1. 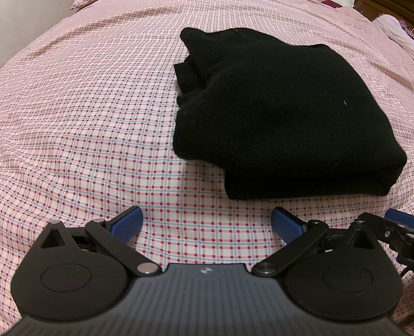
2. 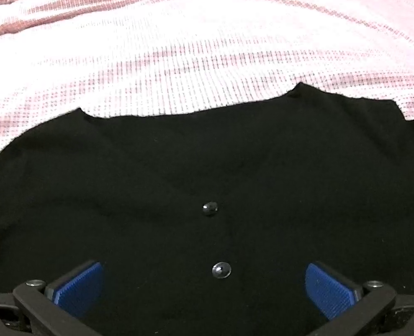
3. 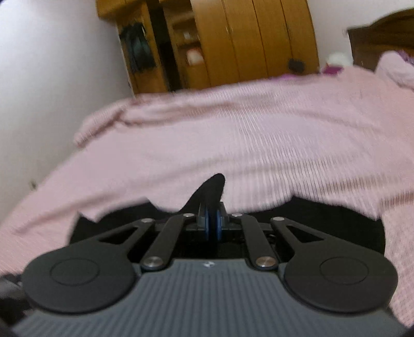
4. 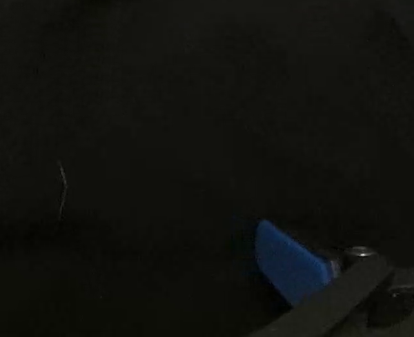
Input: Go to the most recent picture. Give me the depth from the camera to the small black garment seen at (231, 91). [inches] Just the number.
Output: 7.2
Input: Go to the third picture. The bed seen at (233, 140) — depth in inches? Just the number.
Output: 20.4
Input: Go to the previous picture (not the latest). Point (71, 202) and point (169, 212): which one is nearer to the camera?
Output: point (169, 212)
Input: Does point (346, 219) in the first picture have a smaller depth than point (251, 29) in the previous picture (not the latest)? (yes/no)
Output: yes
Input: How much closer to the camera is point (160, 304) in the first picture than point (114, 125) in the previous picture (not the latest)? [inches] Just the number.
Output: 35.8
